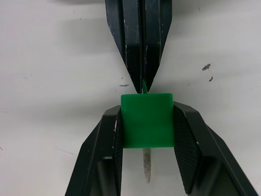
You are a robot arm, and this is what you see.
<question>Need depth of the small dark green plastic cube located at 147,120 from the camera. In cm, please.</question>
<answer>8.3 cm.</answer>
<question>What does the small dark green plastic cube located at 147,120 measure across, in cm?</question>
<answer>2.6 cm.</answer>
